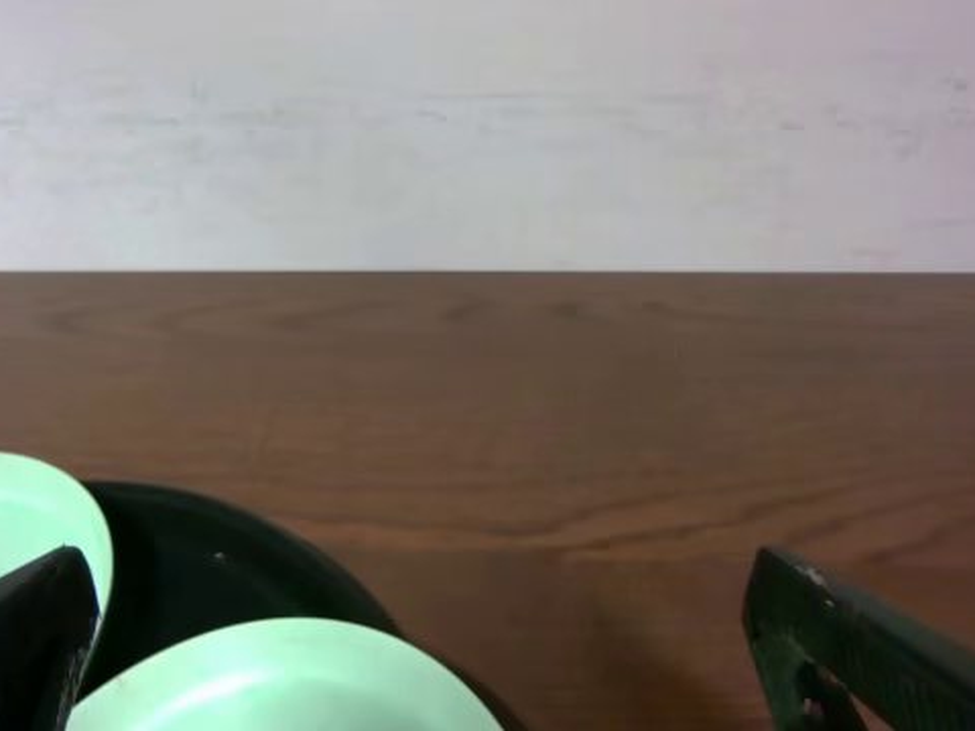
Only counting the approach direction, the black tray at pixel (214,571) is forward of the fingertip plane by 16.9 cm.
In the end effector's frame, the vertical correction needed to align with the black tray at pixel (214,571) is 14.8 cm down.
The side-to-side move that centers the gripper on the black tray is 9.3 cm to the left.
